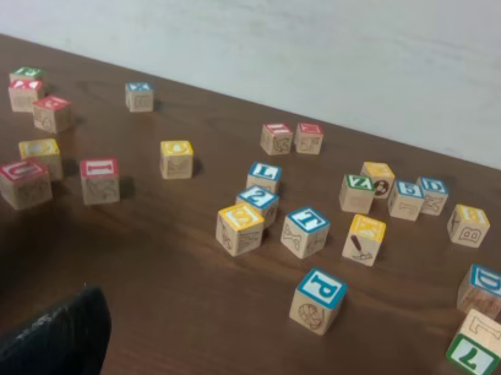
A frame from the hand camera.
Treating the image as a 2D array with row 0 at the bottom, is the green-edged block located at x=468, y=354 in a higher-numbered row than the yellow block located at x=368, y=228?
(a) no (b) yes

a

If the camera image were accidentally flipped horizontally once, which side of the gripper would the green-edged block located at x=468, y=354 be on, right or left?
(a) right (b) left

b

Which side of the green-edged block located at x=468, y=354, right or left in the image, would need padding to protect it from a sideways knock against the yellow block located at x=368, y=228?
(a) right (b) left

b

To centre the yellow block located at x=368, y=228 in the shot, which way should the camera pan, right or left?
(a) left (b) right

b

